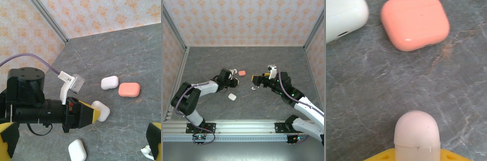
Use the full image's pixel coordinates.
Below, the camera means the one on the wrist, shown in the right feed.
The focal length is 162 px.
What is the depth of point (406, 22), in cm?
12.9
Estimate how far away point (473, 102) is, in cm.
16.6
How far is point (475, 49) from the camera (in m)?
0.180
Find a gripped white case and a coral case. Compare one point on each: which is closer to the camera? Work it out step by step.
Gripped white case: pixel (416, 139), depth ≈ 6.6 cm
Coral case: pixel (415, 23), depth ≈ 13.2 cm
Comparison: 6.6 < 13.2
Closer: gripped white case
